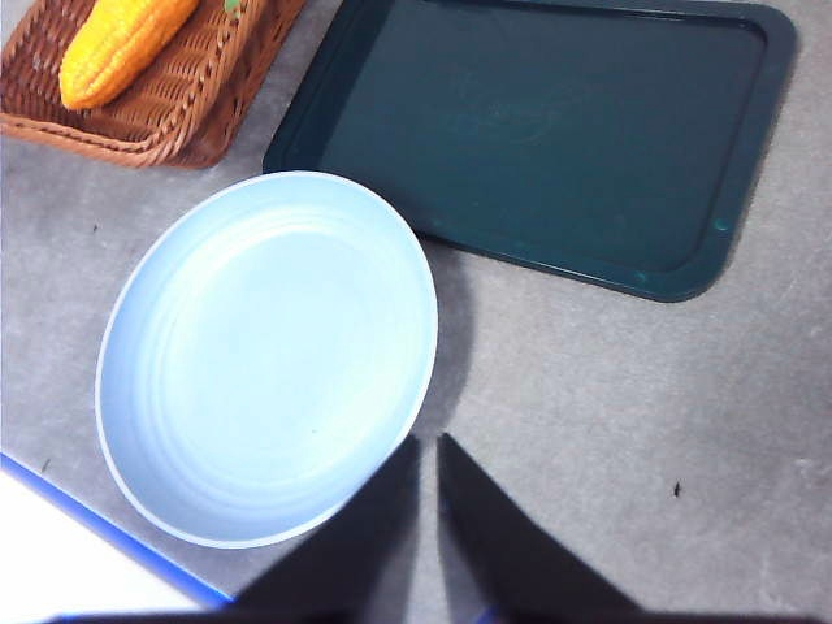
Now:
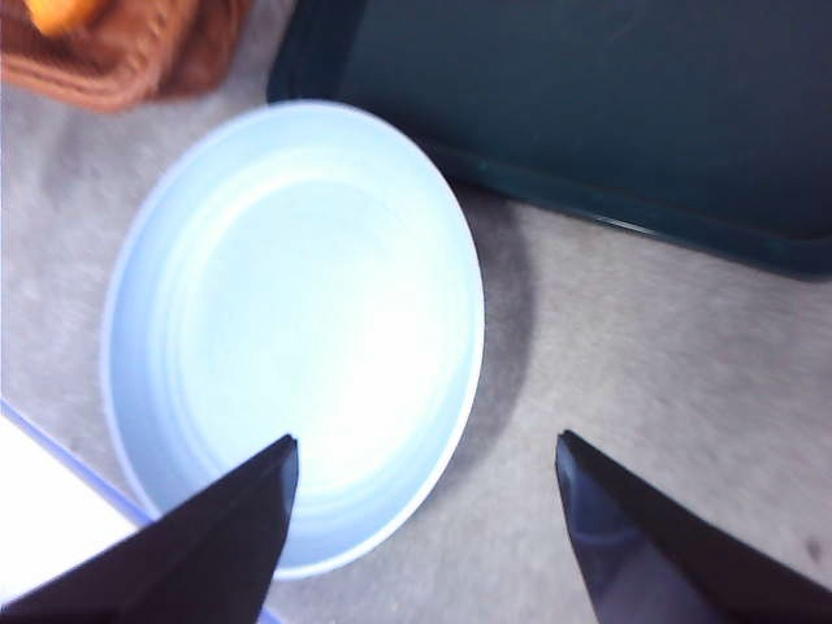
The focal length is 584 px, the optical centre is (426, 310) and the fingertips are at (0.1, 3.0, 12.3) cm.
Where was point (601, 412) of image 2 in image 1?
[524, 401]
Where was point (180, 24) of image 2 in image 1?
[203, 103]
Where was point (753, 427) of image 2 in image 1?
[631, 404]
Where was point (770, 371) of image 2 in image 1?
[641, 364]
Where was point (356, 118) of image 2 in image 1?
[342, 184]
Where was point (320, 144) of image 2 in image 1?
[308, 204]
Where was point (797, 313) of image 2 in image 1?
[659, 324]
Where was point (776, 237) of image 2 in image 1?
[644, 271]
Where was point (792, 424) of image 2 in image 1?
[657, 401]
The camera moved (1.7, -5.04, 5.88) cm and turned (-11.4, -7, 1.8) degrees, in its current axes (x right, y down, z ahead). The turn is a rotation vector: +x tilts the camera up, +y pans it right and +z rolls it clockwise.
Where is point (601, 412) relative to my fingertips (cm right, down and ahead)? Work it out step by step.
In image 1: (524, 401)
Lens distortion: small
With the camera's turn undone = (524, 401) rotated by (11.4, 7, -1.8) degrees = (599, 281)
Shift in y = 281 - 412 = -131 px
Pixels from centre = 281 - 310 = -29 px
Depth = (focal length * move down - pixels from centre * move ahead) / shift = (584 * (-5.04) - (-29) * 5.88) / (-131) = (-2943.36 - (-170.52)) / (-131) = -2772.84 / (-131) = 21.2 cm
Right of the camera = (x - centre x) * depth / focal length = (601 - 426) * 21.2 / 584 = 6.4 cm
Down from the camera = (y - centre y) * depth / focal length = (412 - 310) * 21.2 / 584 = 3.7 cm
From the fingertips = (right, down, depth) - fingertips = (6.4, 3.7, 21.2) - (0.1, 3.0, 12.3) = (6.3, 0.7, 8.9) cm
Between the fingers? no
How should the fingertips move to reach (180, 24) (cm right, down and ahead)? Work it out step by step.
In image 1: (203, 103)
Lens distortion: small
With the camera's turn undone = (203, 103) rotated by (11.4, 7, -1.8) degrees = (256, -21)
Shift in x = 256 - 180 = 76 px
Pixels from centre = 256 - 426 = -170 px
Depth = (focal length * move right - pixels from centre * move ahead) / shift = (584 * 1.7 - (-170) * 5.88) / 76 = (992.8 - (-999.6)) / 76 = 1992.4 / 76 = 26.2 cm
Right of the camera = (x - centre x) * depth / focal length = (180 - 426) * 26.2 / 584 = -11.0 cm
Down from the camera = (y - centre y) * depth / focal length = (24 - 310) * 26.2 / 584 = -12.8 cm
From the fingertips = (right, down, depth) - fingertips = (-11.0, -12.8, 26.2) - (0.1, 3.0, 12.3) = (-11.1, -15.8, 13.9) cm
Between the fingers? no
